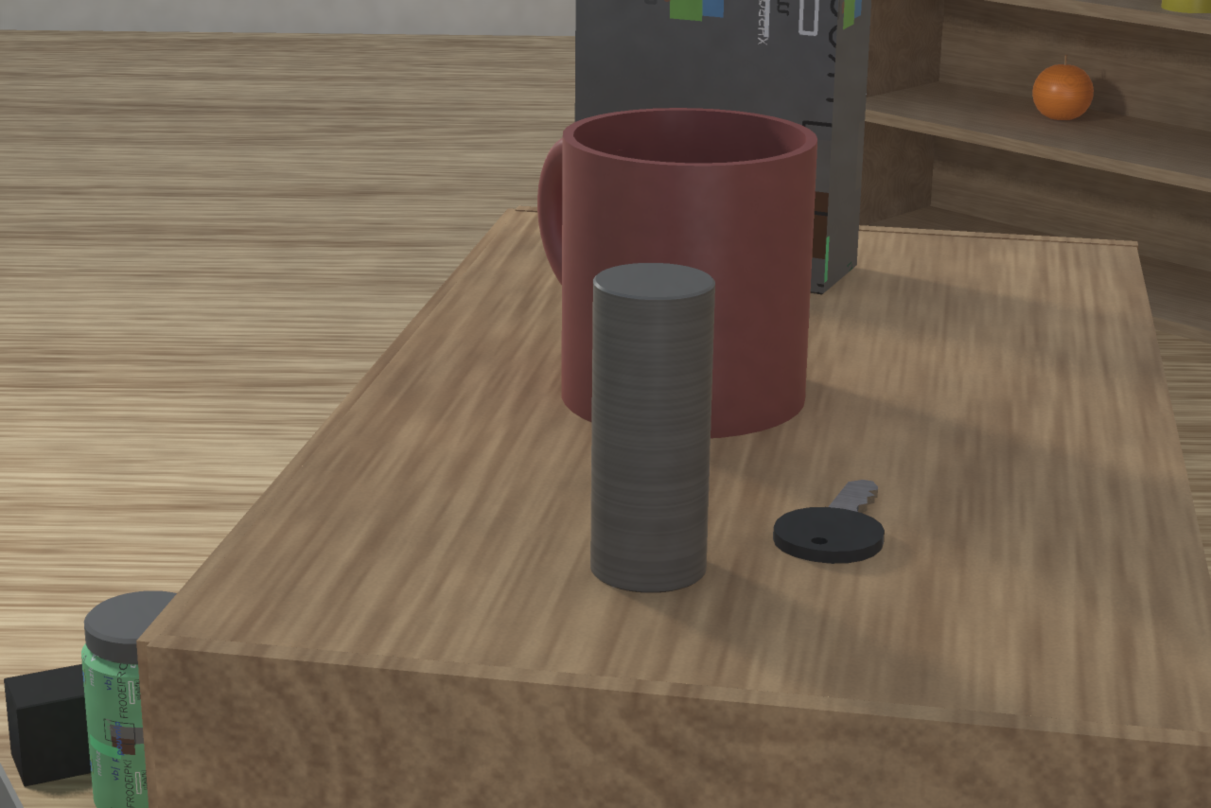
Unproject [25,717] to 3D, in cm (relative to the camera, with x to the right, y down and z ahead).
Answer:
(-32.1, 17.4, 115.8)

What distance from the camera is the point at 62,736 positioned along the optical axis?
117.2cm

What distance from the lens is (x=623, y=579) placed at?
48.0 centimetres

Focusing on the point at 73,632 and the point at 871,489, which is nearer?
the point at 871,489

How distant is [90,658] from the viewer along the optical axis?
43.70 inches

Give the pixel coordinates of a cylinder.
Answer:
[651, 425]

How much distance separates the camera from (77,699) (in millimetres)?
1168

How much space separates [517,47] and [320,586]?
2.84 m

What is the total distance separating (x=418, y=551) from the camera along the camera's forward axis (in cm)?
50.1

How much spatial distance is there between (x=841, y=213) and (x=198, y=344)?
1.27 meters

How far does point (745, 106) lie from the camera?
688 mm

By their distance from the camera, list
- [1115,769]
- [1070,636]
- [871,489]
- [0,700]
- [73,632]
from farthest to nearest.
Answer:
1. [73,632]
2. [0,700]
3. [871,489]
4. [1070,636]
5. [1115,769]

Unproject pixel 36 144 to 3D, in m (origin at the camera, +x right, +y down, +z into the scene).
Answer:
(-0.711, -0.325, 2.617)

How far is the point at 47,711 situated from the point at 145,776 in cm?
8.4

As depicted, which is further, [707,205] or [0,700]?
[0,700]

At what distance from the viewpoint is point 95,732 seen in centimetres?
112.0

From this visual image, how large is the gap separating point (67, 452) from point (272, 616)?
1229mm

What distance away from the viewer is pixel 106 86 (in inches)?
116.04
